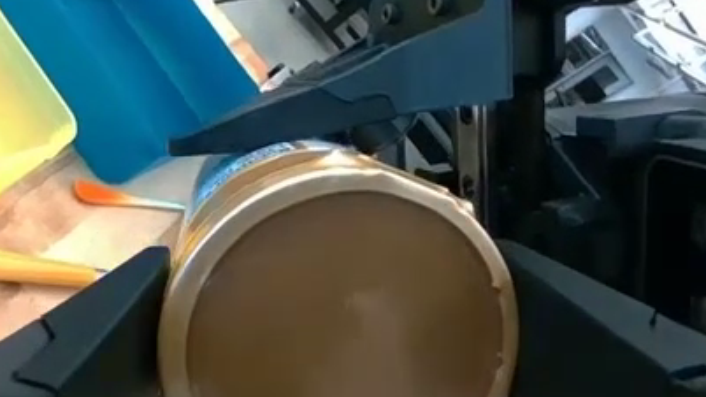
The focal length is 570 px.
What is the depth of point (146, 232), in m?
0.416
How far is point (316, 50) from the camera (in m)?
3.493
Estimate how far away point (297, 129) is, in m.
0.128
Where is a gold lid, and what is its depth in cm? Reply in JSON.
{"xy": [341, 320], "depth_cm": 8.7}
